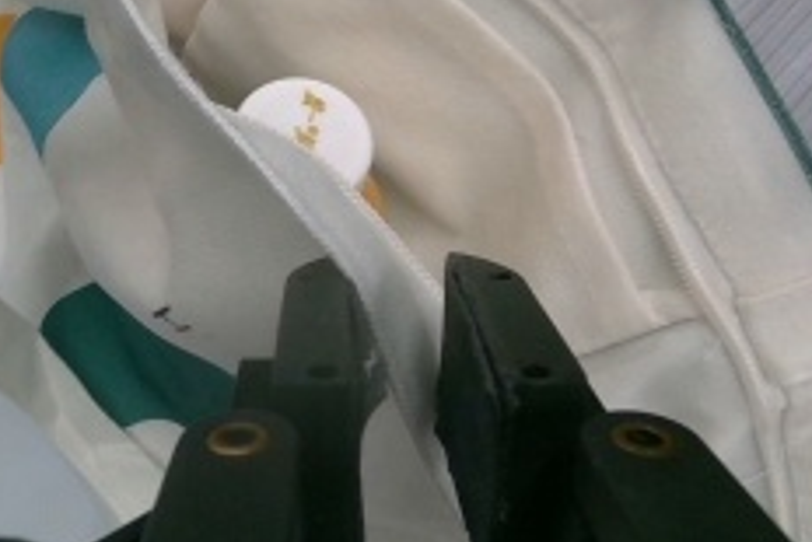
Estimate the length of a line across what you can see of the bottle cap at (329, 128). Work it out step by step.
Actual size ~ 2.6 cm
Opposite edges: (267, 85), (370, 157)
Size in the image = sqrt((370 - 267)**2 + (157 - 85)**2) = 126 px
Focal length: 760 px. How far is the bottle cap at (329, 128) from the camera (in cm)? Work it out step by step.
Distance from the camera = focal length * actual size / size in the image = 760 * 2.6 / 126 = 15.7 cm
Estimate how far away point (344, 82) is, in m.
0.190
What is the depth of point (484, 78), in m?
0.180
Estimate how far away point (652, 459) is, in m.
0.068
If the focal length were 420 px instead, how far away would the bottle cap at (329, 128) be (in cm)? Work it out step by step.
Distance from the camera = focal length * actual size / size in the image = 420 * 2.6 / 126 = 8.7 cm
